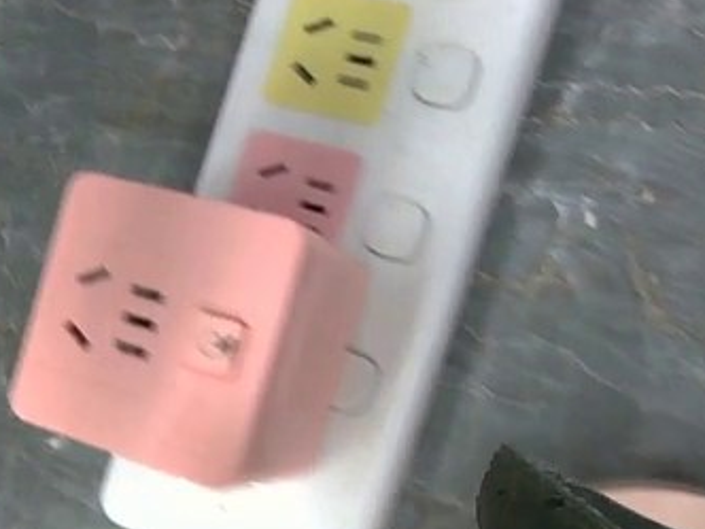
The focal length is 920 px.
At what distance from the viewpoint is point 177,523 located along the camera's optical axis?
0.250m

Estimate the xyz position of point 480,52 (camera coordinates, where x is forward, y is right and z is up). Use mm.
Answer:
(252, 32, 54)

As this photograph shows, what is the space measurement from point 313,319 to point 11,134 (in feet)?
0.538

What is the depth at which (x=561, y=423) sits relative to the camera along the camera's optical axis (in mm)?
262

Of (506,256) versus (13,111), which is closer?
(506,256)

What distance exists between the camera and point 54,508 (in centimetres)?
29.0

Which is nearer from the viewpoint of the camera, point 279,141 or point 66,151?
point 279,141

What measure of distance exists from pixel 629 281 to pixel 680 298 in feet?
0.045

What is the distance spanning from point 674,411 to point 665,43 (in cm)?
10.1

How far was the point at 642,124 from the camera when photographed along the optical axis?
0.271 m

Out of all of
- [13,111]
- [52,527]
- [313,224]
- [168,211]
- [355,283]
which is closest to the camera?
[168,211]

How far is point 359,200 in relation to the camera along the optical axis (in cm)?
25.2

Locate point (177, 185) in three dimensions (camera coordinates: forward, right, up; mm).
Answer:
(297, -57, 25)

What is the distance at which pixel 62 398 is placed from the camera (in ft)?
0.649

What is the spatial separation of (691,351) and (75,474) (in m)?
0.189

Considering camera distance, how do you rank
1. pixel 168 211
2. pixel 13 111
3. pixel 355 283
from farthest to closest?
pixel 13 111, pixel 355 283, pixel 168 211

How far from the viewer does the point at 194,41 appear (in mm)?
303

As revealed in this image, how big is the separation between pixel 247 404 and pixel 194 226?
4.0 cm

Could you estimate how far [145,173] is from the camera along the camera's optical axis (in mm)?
300

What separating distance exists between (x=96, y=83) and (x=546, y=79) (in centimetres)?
14.4

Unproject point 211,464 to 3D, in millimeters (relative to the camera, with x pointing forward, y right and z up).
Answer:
(188, -30, -42)

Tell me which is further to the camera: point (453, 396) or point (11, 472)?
point (11, 472)

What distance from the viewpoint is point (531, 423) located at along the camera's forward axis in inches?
10.38
